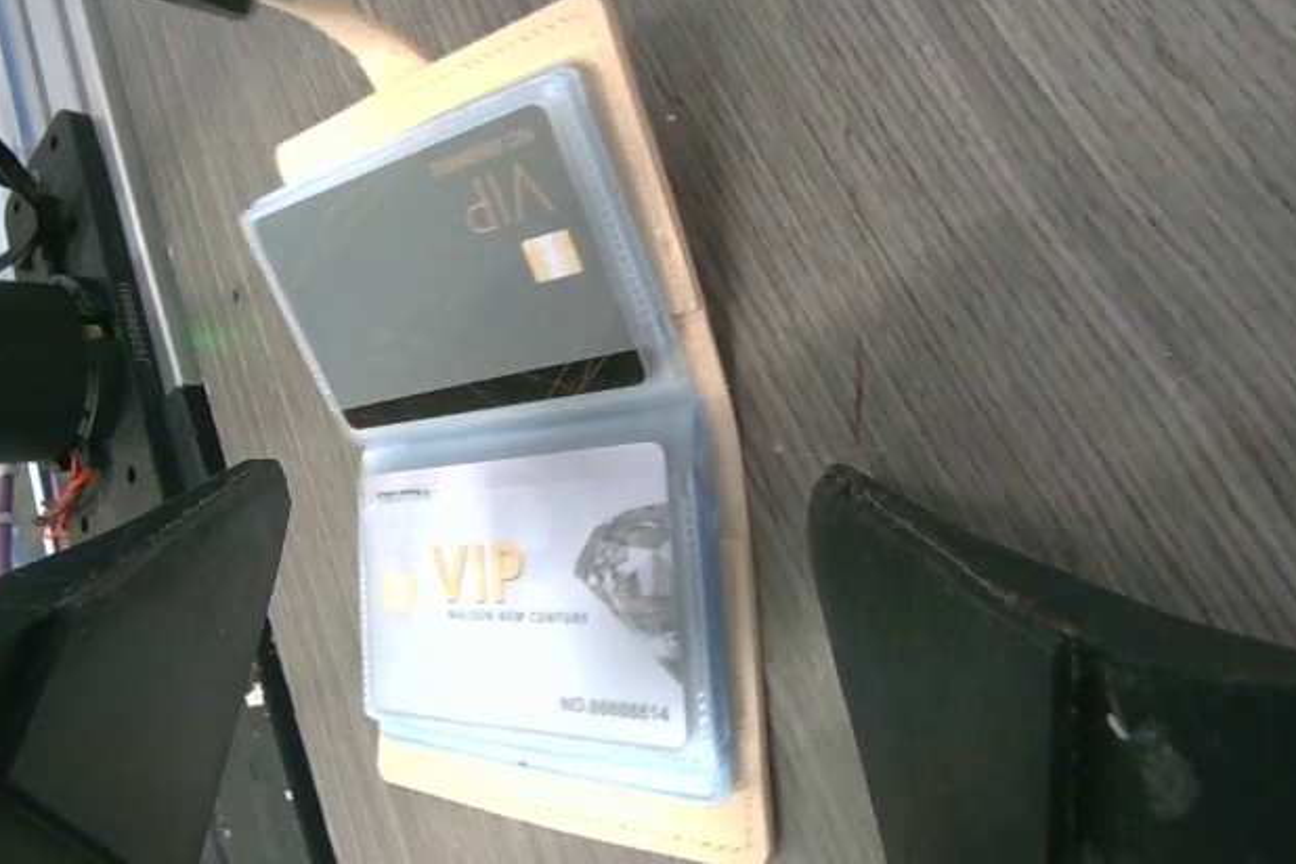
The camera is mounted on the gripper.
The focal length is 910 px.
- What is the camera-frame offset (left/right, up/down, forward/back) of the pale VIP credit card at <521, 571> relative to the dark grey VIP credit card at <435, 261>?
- 1.7 cm to the right; 6.2 cm down; 0.3 cm forward
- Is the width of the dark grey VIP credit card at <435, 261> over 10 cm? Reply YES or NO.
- NO
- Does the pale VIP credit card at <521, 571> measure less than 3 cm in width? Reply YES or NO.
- NO
